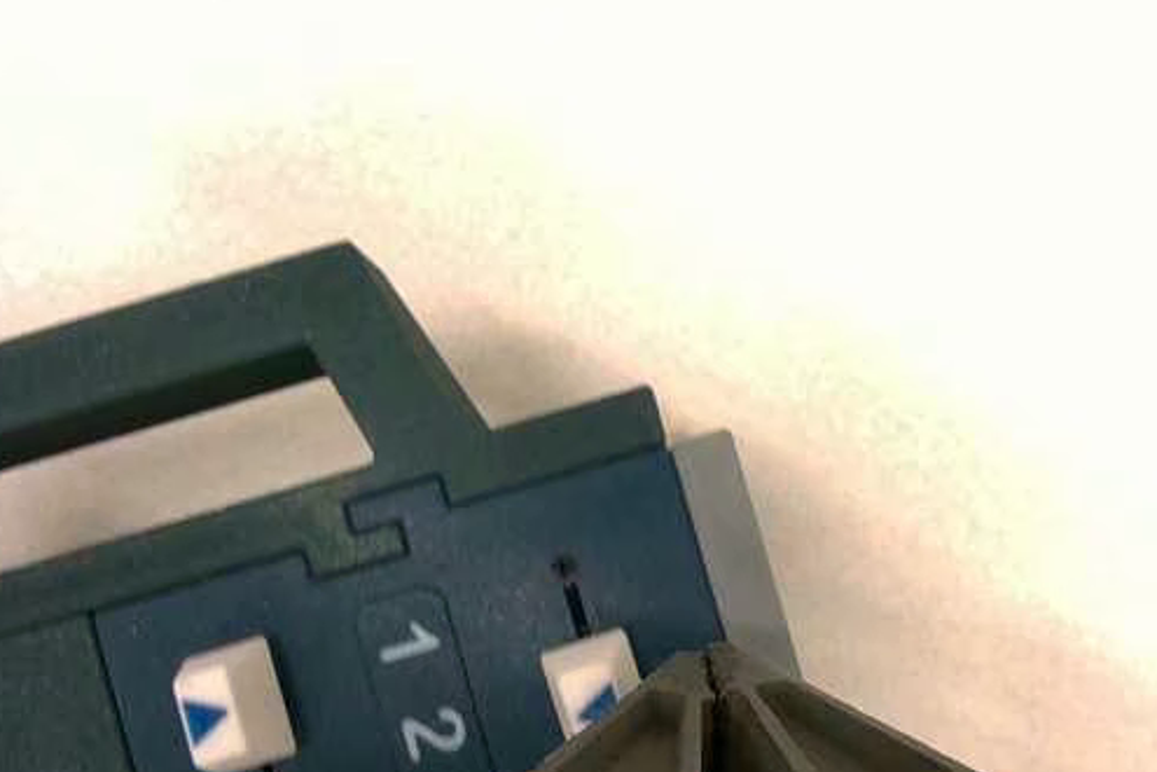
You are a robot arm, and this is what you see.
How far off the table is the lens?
It's 24.9 centimeters up.

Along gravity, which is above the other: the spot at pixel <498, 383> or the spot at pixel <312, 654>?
The spot at pixel <312, 654> is higher.

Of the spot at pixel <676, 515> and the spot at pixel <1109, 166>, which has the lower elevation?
It's the spot at pixel <1109, 166>.

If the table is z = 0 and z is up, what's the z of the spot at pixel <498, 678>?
It's 8.7 centimeters up.

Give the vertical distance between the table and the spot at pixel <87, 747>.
Its height is 8.8 centimeters.

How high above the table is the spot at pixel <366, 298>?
Its height is 8.6 centimeters.

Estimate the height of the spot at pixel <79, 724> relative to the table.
Its height is 8.8 centimeters.

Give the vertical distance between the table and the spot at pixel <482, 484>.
It's 8.7 centimeters up.

